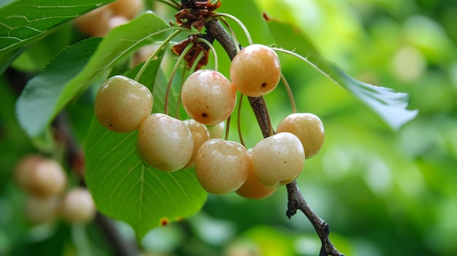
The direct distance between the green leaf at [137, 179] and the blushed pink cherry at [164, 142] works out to 8.2 centimetres.
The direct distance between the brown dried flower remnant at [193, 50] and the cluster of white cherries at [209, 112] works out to 4.6 centimetres.
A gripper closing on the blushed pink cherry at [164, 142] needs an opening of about 2.1 centimetres.
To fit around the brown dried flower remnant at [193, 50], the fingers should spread 1.3 centimetres.
